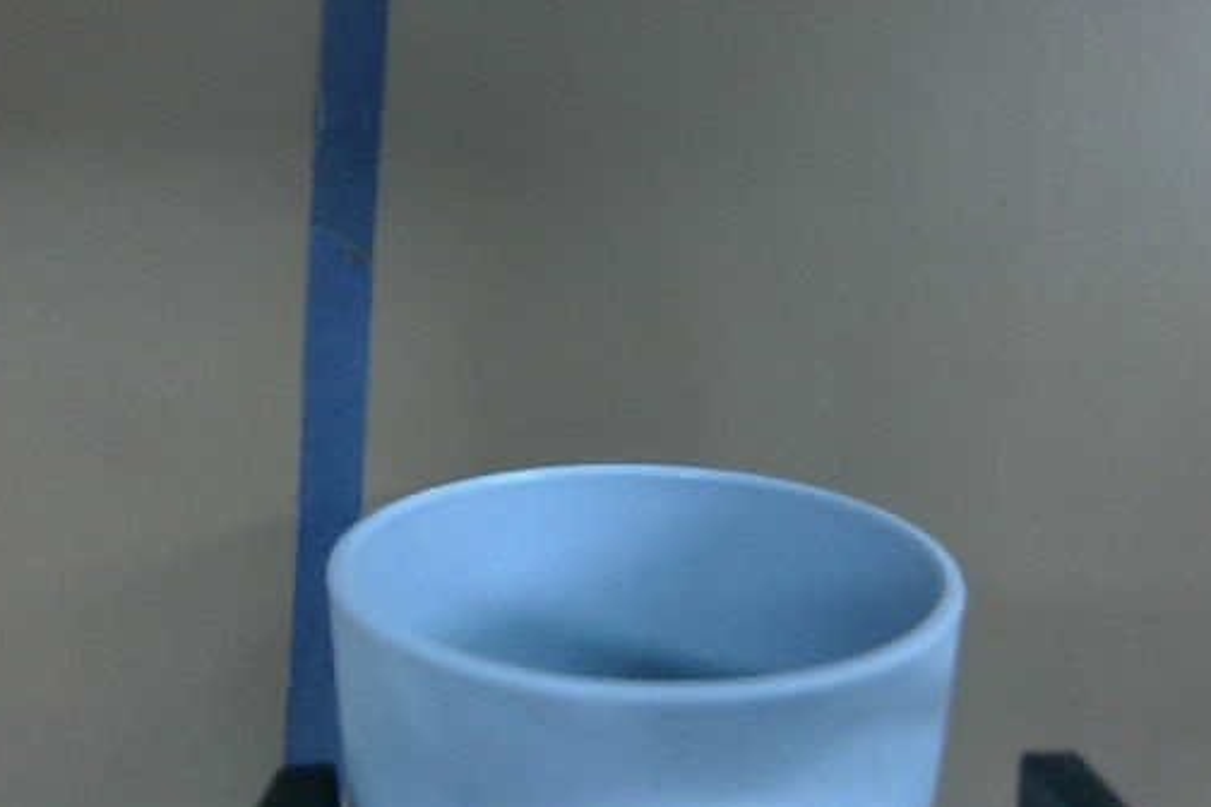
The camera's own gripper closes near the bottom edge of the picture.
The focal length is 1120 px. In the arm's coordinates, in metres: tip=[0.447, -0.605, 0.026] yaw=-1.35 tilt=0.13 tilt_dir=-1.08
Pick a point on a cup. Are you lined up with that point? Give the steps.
Cup: at (645, 692)
Going straight down, the gripper lands at: (671, 781)
Error right in the image ≈ -0.008 m
Error up in the image ≈ 0.024 m
Image right, in the arm's axes = (cos(yaw), sin(yaw)) = (cos(-1.35), sin(-1.35)) = (0.219, -0.976)
Image up, in the arm's axes = (-sin(yaw), cos(yaw)) = (0.976, 0.219)
Move = error right × image right + error up × image up = -0.008 × (0.219, -0.976) + 0.024 × (0.976, 0.219) = (0.022, 0.013) m
New position = tip + move = (0.447, -0.605) + (0.022, 0.013) = (0.469, -0.592) m
Distance to move = √(0.022² + 0.013²) = 0.026 m
Lined up (within 0.02 m)? 0.026 ≥ 0.02, so no
